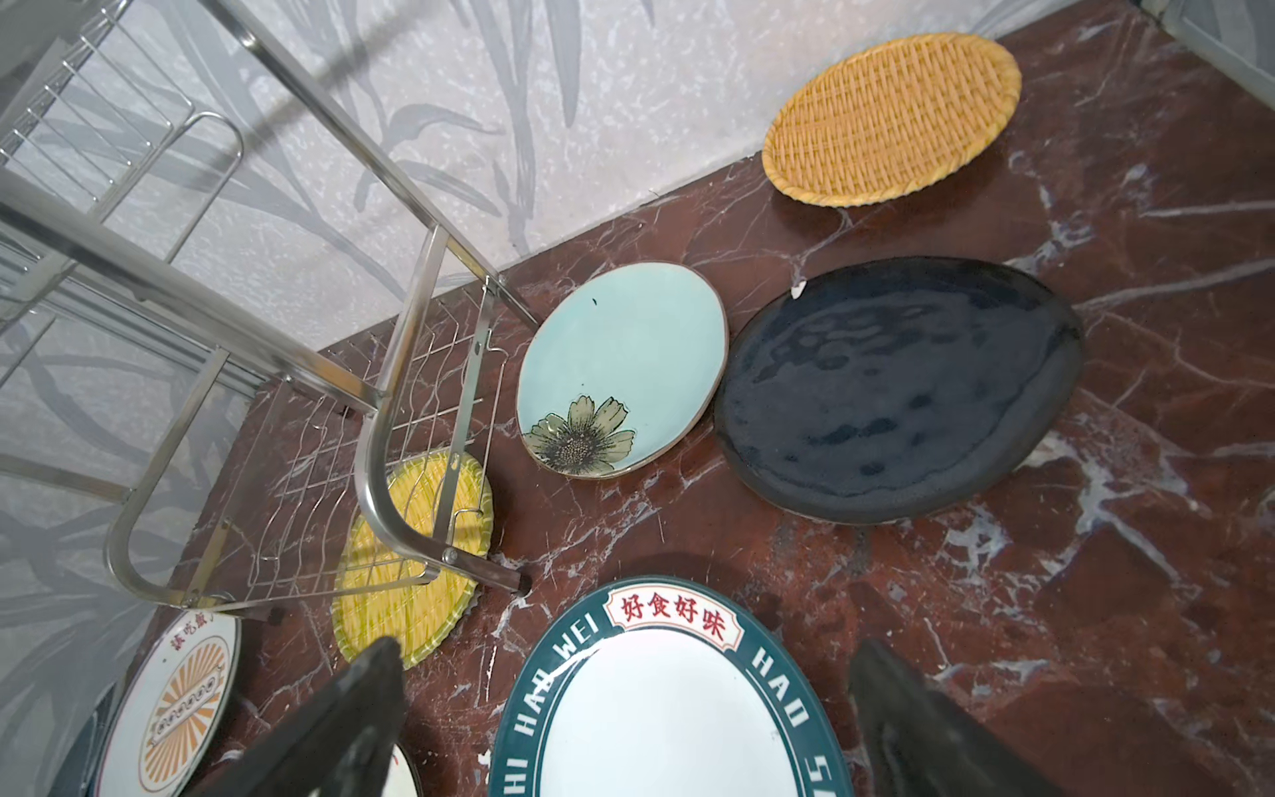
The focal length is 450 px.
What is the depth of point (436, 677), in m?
0.344
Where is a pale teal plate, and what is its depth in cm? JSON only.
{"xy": [626, 355], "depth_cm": 39.6}
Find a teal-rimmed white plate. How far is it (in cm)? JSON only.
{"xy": [661, 699], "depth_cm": 26.0}
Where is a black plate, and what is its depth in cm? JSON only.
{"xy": [900, 380], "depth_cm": 27.9}
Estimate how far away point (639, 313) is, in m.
0.408
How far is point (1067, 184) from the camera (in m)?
0.293
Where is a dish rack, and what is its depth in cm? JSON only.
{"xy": [382, 408], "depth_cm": 26.8}
